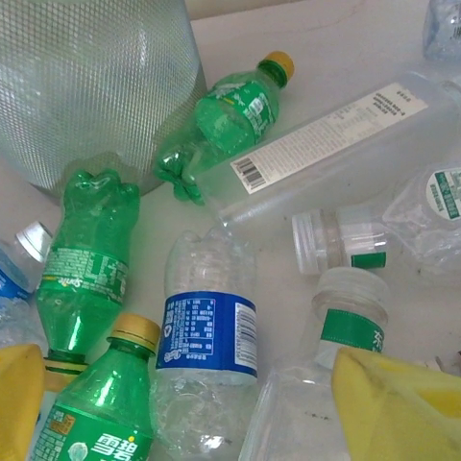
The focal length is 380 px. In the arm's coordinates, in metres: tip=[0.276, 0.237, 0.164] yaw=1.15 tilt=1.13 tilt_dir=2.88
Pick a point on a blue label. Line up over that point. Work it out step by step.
Blue label: at (209, 326)
Where the gripper would land: (256, 430)
Gap right in the picture ≈ -0.019 m
Gap up in the picture ≈ 0.051 m
Picture right, in the arm's axes = (cos(yaw), sin(yaw)) = (cos(1.15), sin(1.15)) = (0.408, 0.913)
Picture up, in the arm's axes = (-sin(yaw), cos(yaw)) = (-0.913, 0.408)
Move = gap right · picture right + gap up · picture up = -0.019 · (0.408, 0.913) + 0.051 · (-0.913, 0.408) = (-0.054, 0.003) m
Goal = tip + move = (0.276, 0.237) + (-0.054, 0.003) = (0.222, 0.240) m
Length of the move = √((-0.054)² + 0.003²) = 0.054 m
Lined up to begin with (within 0.02 m)? 0.054 ≥ 0.02, so no
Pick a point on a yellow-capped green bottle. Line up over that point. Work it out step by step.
Yellow-capped green bottle: at (230, 119)
Where the gripper would land: (256, 430)
Gap right in the picture ≈ 0.003 m
Gap up in the picture ≈ 0.218 m
Picture right, in the arm's axes = (cos(yaw), sin(yaw)) = (cos(1.15), sin(1.15)) = (0.408, 0.913)
Picture up, in the arm's axes = (-sin(yaw), cos(yaw)) = (-0.913, 0.408)
Move = gap right · picture right + gap up · picture up = 0.003 · (0.408, 0.913) + 0.218 · (-0.913, 0.408) = (-0.198, 0.092) m
Goal = tip + move = (0.276, 0.237) + (-0.198, 0.092) = (0.078, 0.329) m
Length of the move = √((-0.198)² + 0.092²) = 0.218 m
Lined up to begin with (within 0.02 m)? 0.218 ≥ 0.02, so no
